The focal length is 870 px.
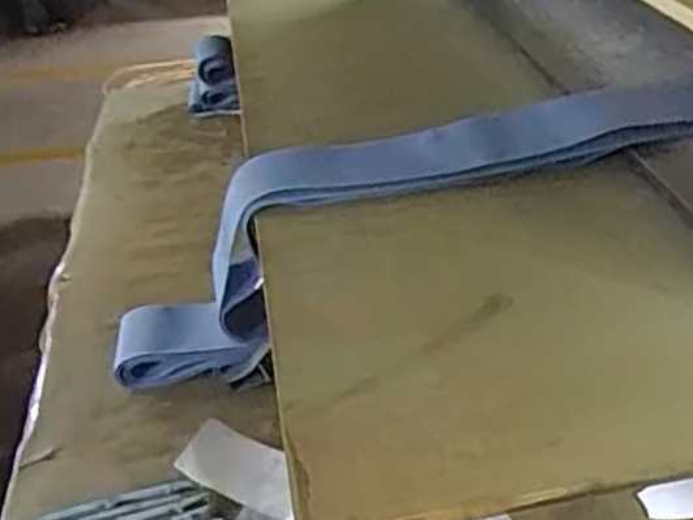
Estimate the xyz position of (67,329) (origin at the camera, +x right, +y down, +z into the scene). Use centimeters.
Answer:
(-42.4, 10.6, 134.8)

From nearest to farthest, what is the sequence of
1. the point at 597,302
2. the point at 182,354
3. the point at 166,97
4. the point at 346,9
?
the point at 597,302 < the point at 182,354 < the point at 346,9 < the point at 166,97

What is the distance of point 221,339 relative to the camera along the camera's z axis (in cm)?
116.8

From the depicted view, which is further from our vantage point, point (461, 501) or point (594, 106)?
point (594, 106)

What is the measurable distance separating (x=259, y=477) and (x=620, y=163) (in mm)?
570

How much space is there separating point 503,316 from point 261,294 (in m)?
0.44

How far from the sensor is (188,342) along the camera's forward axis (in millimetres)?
1180

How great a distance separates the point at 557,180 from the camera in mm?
1059

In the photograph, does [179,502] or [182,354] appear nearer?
[179,502]

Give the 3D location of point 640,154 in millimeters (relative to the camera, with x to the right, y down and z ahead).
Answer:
(359, -128, 1052)

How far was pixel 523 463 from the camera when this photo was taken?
641 millimetres

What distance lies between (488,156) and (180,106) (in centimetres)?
148.8

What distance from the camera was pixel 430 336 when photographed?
0.81m

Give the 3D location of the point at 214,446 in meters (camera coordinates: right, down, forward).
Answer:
(-0.153, 0.216, 1.023)

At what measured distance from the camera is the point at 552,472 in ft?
2.06

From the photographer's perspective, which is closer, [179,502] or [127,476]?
[179,502]

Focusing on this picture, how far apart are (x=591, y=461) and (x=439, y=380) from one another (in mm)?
150

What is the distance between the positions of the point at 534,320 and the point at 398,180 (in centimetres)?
30.9

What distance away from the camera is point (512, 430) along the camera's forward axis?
2.178ft

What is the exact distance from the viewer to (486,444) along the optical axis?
65.9 cm

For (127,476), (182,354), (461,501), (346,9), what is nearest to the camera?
(461,501)

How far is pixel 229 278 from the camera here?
1.18 metres

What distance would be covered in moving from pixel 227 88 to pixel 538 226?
46.43 inches
